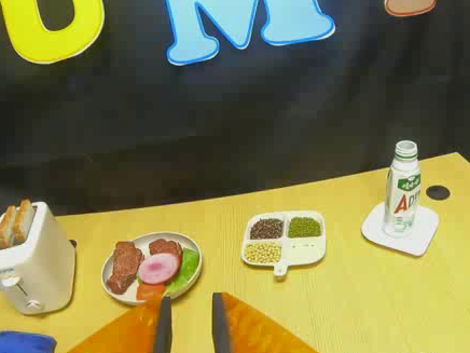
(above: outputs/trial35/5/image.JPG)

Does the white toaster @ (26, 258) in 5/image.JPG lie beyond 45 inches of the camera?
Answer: no
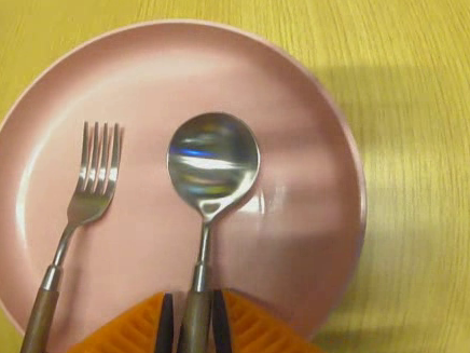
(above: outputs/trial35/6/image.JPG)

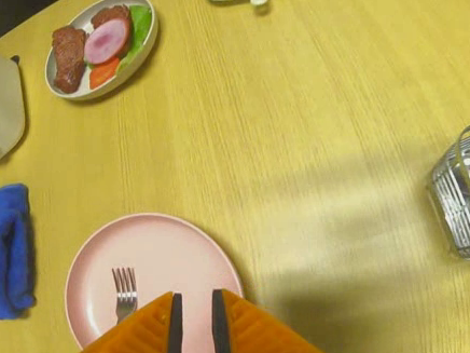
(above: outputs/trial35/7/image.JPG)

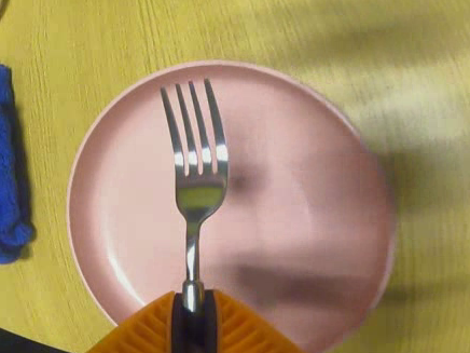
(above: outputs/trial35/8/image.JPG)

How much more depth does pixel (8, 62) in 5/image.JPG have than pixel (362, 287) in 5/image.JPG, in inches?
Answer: ~3.9 inches
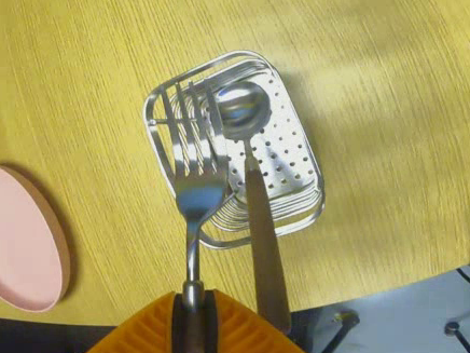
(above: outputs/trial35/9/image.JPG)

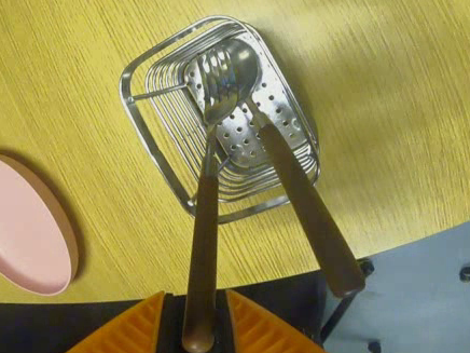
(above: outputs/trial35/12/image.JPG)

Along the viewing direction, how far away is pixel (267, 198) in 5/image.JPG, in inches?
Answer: ~32.0 inches
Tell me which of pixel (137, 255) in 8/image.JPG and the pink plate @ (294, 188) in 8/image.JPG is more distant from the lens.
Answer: pixel (137, 255) in 8/image.JPG
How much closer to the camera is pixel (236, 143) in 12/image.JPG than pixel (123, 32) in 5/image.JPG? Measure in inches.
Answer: 14.4 inches
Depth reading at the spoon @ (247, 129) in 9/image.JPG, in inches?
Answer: ~9.2 inches
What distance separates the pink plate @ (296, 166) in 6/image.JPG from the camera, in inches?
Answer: ~6.3 inches
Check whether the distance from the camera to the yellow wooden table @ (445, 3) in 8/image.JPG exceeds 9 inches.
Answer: no
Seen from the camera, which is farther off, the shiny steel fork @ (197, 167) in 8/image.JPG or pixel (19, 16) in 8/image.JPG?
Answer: pixel (19, 16) in 8/image.JPG
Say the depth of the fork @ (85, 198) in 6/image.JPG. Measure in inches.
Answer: ~6.9 inches
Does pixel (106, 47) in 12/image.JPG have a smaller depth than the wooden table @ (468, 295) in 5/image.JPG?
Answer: yes
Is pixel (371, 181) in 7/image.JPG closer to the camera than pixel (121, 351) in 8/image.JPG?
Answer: no
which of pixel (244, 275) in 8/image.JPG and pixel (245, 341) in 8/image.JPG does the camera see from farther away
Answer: pixel (244, 275) in 8/image.JPG
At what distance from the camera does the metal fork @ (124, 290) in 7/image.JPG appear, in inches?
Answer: ~13.3 inches
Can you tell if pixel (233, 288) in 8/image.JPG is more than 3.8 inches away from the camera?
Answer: yes
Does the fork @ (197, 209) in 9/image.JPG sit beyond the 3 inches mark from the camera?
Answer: yes
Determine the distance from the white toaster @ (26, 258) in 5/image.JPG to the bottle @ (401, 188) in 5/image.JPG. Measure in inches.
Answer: ~24.9 inches
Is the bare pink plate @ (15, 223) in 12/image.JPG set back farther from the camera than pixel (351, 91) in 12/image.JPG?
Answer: yes
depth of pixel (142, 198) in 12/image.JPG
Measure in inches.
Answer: ~12.4 inches
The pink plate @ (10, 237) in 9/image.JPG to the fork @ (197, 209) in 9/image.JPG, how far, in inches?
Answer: ~13.6 inches
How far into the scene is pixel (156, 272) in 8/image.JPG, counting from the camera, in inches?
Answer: ~8.8 inches
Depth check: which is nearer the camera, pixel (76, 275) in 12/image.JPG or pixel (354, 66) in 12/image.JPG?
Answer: pixel (354, 66) in 12/image.JPG
